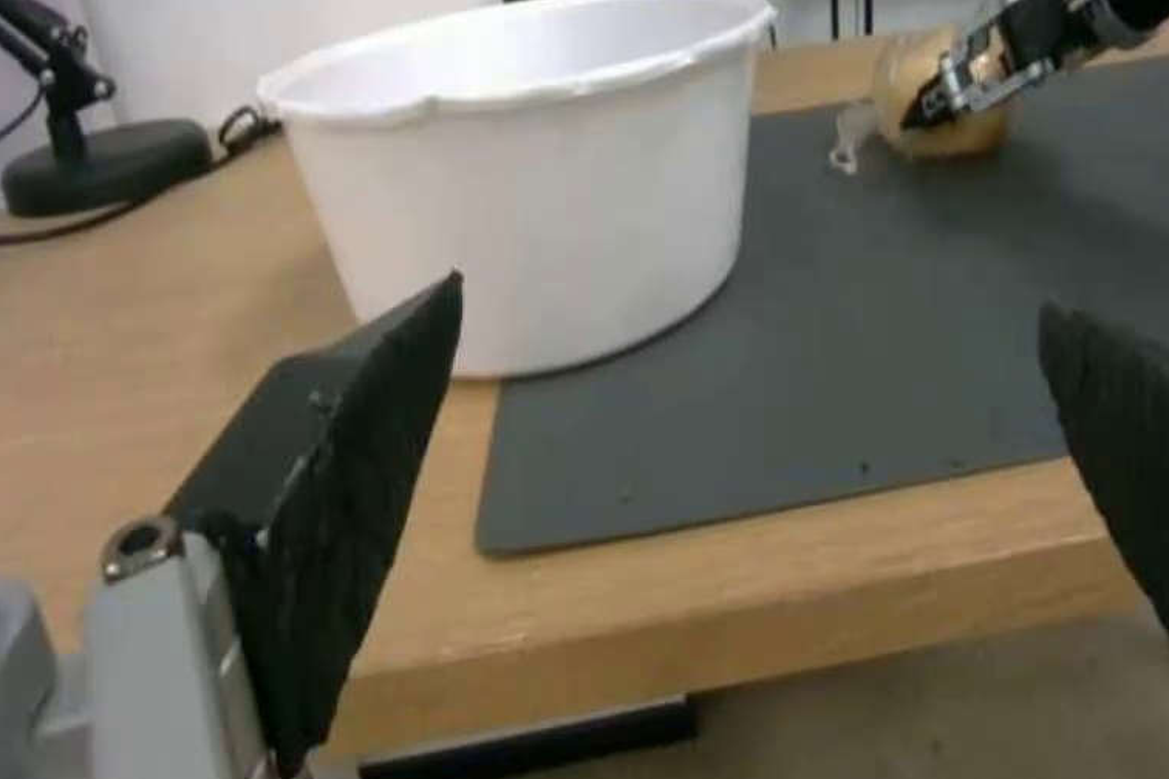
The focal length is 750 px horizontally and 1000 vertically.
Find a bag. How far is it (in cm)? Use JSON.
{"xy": [905, 91], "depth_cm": 45.9}
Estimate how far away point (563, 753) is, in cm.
115.0
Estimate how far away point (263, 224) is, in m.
0.511
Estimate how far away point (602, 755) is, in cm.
115.7
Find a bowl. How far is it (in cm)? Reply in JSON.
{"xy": [526, 164], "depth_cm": 26.3}
